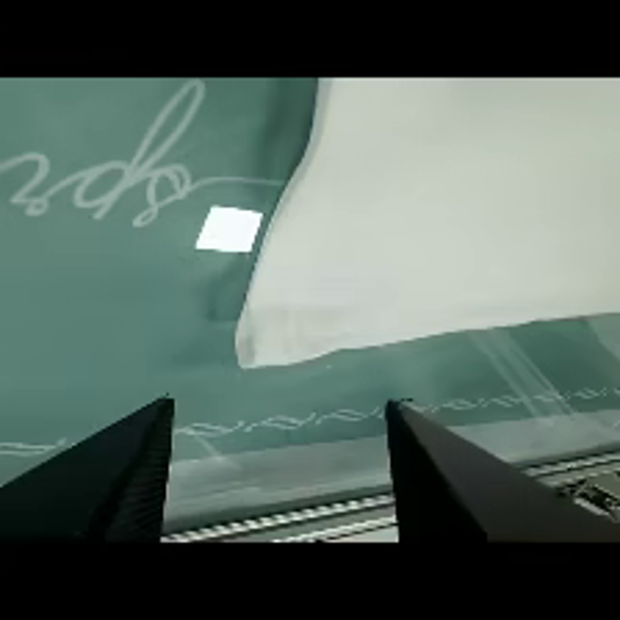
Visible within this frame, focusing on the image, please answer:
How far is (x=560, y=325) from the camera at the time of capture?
329mm

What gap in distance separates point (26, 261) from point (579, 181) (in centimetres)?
20.2

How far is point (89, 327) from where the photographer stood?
21.3cm

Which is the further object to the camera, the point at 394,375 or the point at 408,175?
the point at 394,375

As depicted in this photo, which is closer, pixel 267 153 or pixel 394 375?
pixel 267 153

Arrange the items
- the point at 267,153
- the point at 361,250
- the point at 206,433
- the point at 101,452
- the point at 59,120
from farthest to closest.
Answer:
1. the point at 206,433
2. the point at 361,250
3. the point at 267,153
4. the point at 59,120
5. the point at 101,452

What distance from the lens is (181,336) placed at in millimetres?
232

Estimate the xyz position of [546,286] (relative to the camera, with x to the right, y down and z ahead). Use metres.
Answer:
(0.116, -0.015, 0.299)

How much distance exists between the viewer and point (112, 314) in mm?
213

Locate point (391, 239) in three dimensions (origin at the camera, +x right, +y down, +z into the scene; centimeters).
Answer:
(3.7, -2.9, 23.8)

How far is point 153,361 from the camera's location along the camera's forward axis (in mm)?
235

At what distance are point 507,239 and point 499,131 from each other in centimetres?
5.4

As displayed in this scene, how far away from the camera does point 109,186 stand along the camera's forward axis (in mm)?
182

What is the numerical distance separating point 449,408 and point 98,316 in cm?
20.1

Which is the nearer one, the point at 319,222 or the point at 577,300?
the point at 319,222

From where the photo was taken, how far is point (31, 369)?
0.705 feet

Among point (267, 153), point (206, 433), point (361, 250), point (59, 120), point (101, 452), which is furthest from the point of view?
point (206, 433)

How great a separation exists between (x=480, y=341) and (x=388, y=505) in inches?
5.44

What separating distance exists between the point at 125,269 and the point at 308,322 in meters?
0.077

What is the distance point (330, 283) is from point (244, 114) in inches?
3.06

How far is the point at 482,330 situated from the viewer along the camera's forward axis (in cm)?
30.4

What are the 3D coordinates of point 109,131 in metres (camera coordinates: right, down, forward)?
(-0.046, -0.049, 0.172)

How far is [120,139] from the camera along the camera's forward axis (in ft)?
0.572
